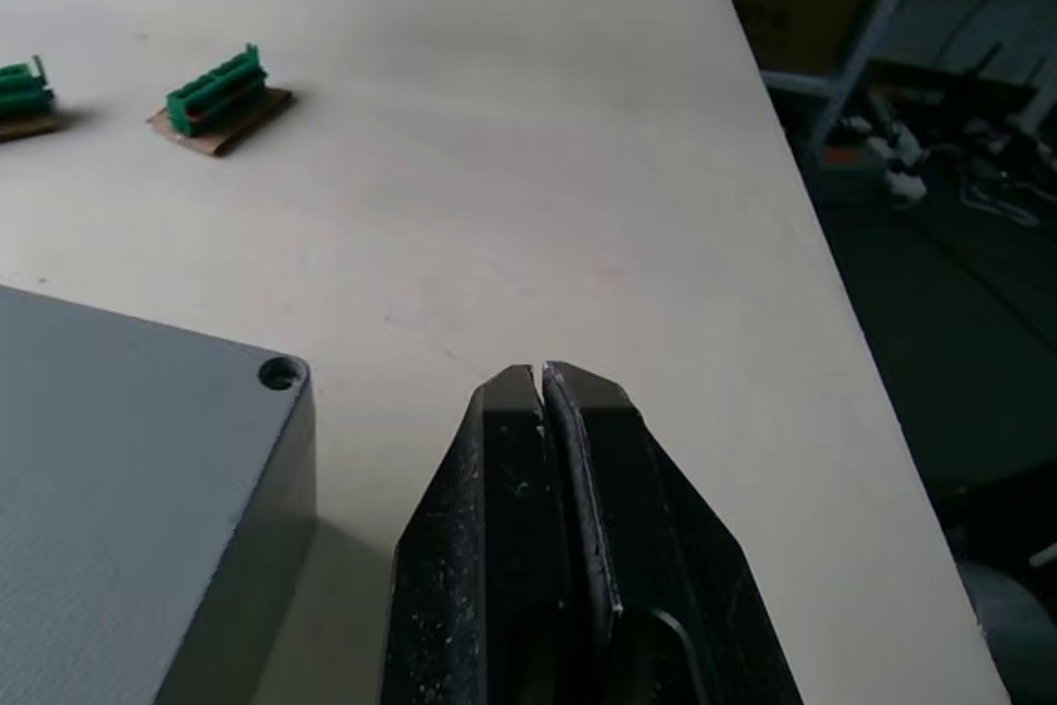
the green connector block located at (233,85) span across (inches) ... 0.6
the green connector block located at (233,85) distance to camera (inches) ... 10.5
